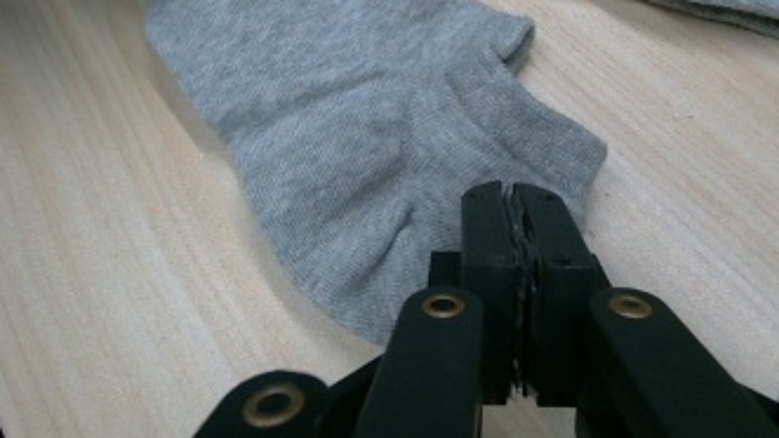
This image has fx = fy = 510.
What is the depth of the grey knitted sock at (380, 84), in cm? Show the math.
Real size ≈ 7.1 cm
Edge pixels: (239, 169), (498, 14)
Apparent size = √((498 − 239)² + (169 − 14)²) = 302 px
Distance = focal length × real size / apparent size = 510 × 7.1 / 302 = 12.0 cm
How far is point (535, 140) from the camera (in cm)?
10.1
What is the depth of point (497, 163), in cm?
10.2
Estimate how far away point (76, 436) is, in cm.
10.5
